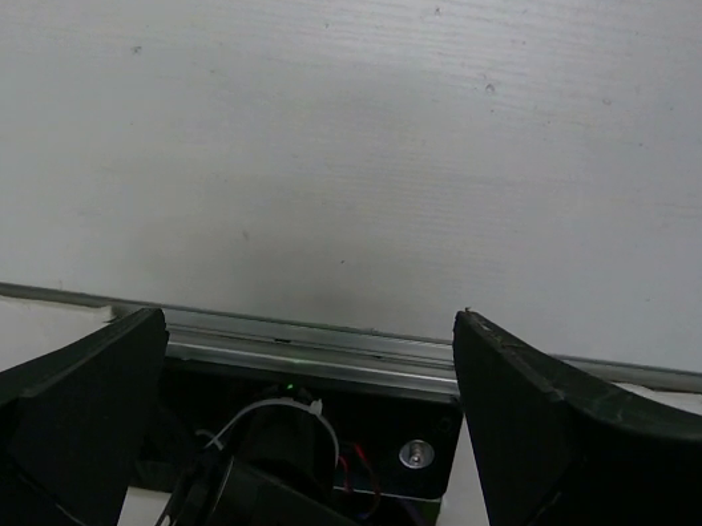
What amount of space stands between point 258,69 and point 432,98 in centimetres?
8.4

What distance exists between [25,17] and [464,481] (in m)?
0.35

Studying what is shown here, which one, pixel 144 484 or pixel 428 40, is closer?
pixel 428 40

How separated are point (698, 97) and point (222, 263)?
0.795 ft

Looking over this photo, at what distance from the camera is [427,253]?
0.27 metres

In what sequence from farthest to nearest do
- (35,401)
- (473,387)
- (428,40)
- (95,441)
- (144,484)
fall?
(144,484), (428,40), (473,387), (95,441), (35,401)

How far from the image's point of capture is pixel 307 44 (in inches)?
9.50

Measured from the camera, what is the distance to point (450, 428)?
30.1 cm

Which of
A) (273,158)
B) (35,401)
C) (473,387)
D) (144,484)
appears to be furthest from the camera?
(144,484)

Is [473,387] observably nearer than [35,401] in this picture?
No

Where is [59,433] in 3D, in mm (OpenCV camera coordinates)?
(-52, 31, 90)

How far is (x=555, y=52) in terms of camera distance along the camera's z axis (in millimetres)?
239

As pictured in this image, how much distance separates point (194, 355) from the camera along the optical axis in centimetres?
29.6

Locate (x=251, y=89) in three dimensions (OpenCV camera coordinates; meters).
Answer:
(-0.048, -0.083, 0.249)

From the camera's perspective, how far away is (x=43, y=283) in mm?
287

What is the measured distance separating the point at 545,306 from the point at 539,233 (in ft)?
0.13

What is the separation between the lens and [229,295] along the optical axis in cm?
28.5

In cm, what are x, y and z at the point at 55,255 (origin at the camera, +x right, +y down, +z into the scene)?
(-16.5, -0.4, 28.1)

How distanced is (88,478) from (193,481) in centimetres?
10.6

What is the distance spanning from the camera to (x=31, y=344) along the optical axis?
29.7cm

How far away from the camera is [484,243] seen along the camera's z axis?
0.886 ft

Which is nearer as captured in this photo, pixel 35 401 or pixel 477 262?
pixel 35 401

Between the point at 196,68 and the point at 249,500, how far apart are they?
193 millimetres
